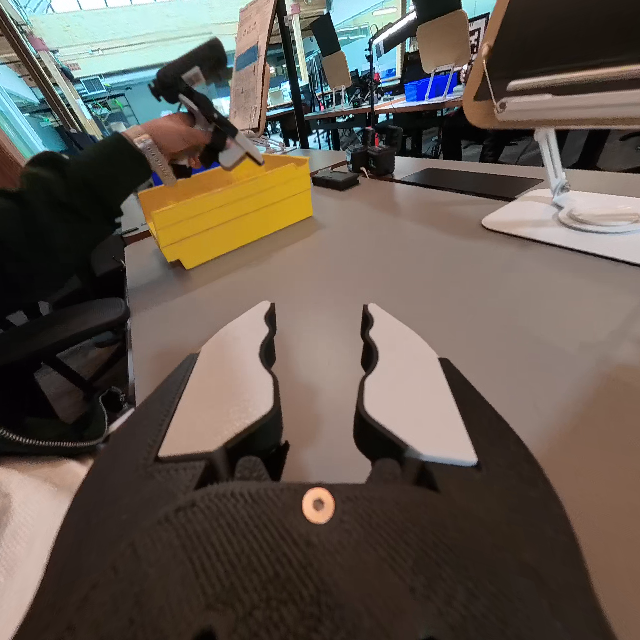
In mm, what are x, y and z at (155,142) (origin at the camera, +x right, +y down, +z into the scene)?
(-245, -264, 399)

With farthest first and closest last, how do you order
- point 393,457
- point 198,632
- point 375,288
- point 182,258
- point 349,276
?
1. point 182,258
2. point 349,276
3. point 375,288
4. point 393,457
5. point 198,632

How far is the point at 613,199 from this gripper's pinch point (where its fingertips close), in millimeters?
489

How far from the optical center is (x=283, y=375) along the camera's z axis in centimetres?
25.0

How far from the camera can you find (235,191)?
0.432 m

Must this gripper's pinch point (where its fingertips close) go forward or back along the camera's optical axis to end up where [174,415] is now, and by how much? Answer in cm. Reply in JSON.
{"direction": "back", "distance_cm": 7.4}

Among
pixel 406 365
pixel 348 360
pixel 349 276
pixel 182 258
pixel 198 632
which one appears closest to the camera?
pixel 198 632

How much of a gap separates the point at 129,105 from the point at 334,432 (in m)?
7.203

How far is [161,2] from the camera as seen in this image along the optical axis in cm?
448.1

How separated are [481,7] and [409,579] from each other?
748.4 cm

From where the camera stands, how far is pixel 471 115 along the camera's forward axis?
334mm

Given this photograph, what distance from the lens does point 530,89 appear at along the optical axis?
27.5 cm

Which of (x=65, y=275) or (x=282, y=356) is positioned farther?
(x=65, y=275)

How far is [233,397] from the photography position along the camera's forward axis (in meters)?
0.077

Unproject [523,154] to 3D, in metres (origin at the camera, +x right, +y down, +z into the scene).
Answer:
(1.840, -1.496, 2.431)

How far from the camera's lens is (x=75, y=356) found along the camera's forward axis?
4.878 ft

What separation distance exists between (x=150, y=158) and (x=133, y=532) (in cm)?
49.6

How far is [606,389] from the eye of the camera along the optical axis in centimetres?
18.8

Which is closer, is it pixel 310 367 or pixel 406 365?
pixel 406 365

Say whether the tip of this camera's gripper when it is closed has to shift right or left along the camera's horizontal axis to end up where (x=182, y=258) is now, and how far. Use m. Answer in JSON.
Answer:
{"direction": "left", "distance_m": 0.227}

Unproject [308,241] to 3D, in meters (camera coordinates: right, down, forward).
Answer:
(-0.020, -0.135, 0.461)

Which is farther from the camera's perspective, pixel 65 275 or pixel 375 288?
pixel 65 275

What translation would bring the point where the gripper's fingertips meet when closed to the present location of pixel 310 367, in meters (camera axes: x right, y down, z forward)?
(-0.009, 0.051, 0.106)

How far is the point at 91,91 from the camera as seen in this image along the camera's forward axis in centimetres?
468.8

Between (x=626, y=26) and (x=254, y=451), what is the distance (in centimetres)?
40.6

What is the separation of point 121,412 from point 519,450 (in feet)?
1.123

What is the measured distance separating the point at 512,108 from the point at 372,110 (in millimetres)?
2189
